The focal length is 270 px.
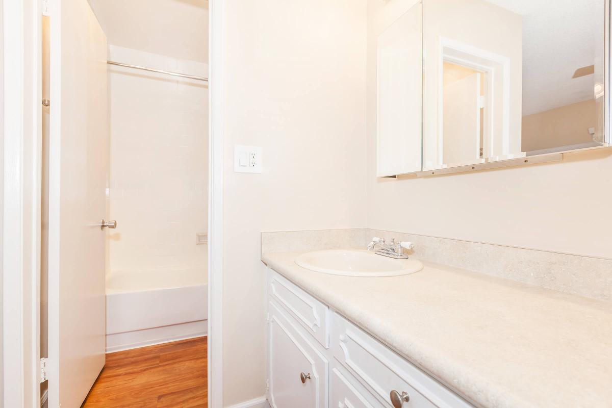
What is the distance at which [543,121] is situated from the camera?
784 mm

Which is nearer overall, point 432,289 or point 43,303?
point 432,289

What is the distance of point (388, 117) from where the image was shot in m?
1.39

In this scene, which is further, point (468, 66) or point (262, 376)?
point (262, 376)

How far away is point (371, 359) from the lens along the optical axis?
0.62 meters

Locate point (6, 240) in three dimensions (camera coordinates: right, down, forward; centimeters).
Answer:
(-112, 14, 101)

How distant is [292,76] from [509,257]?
1.23 m

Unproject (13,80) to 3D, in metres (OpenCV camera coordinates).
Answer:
(-1.10, -0.47, 1.02)

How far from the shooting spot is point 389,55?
1381 millimetres

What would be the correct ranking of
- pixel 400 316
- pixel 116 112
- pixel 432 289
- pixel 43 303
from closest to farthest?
pixel 400 316 < pixel 432 289 < pixel 43 303 < pixel 116 112

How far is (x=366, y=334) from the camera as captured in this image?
2.08 feet

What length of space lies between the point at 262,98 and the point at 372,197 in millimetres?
797

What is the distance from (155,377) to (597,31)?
7.97 ft

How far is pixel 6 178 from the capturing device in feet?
3.33

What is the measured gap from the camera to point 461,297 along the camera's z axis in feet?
2.30

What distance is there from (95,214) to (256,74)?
3.92ft

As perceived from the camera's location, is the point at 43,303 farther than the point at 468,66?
Yes

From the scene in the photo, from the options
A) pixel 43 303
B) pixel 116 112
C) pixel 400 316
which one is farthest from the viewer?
pixel 116 112

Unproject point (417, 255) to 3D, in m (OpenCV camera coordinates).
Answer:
(0.50, 0.23, 1.22)

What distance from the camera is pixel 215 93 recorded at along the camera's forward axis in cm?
126

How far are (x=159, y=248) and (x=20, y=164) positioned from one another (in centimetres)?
174

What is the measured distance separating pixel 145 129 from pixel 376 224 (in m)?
2.36

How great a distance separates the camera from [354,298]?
68cm
